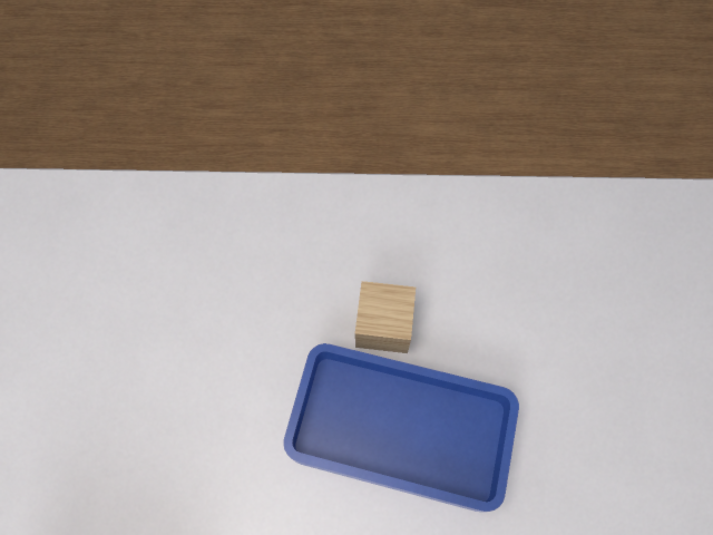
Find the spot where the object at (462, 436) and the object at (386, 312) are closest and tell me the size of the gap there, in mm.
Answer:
8mm
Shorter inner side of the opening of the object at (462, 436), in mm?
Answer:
65mm
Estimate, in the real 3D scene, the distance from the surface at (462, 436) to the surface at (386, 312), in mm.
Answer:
95mm
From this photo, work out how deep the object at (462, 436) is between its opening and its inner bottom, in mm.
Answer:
21mm
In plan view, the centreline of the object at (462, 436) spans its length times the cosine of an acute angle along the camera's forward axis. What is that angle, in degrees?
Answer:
74 deg
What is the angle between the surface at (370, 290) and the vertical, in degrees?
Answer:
90 deg
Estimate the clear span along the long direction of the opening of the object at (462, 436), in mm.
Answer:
128mm
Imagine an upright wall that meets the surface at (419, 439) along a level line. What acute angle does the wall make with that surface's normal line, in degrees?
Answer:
0 deg
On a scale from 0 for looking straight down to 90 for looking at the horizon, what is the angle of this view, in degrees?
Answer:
22 deg
